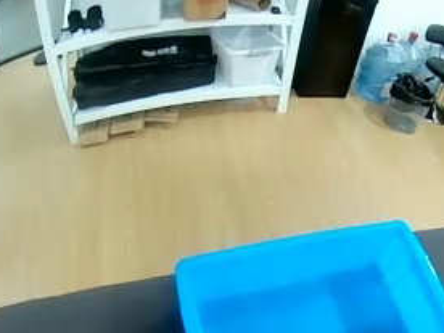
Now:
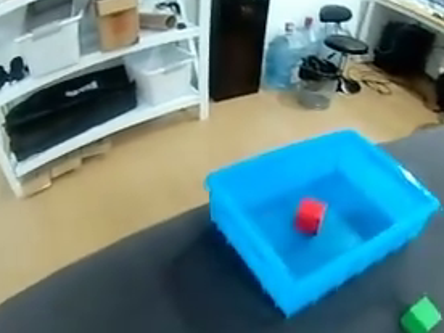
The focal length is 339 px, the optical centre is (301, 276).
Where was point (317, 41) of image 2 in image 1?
[418, 59]
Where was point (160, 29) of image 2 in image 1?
[251, 9]
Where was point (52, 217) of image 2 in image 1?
[98, 176]
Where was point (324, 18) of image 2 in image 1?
[430, 37]
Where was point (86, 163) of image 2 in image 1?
[148, 127]
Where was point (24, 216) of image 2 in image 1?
[74, 165]
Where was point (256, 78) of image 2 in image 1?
[346, 82]
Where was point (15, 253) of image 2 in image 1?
[53, 201]
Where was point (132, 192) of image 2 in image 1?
[185, 172]
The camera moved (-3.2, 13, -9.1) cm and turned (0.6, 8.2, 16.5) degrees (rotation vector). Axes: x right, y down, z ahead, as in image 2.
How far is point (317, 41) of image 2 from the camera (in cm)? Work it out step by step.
In image 1: (418, 59)
Lens distortion: too large to triangulate
Depth by eye ≈ 189.0 cm
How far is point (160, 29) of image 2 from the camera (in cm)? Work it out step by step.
In image 1: (251, 9)
Lens distortion: too large to triangulate
Depth by eye ≈ 117.8 cm
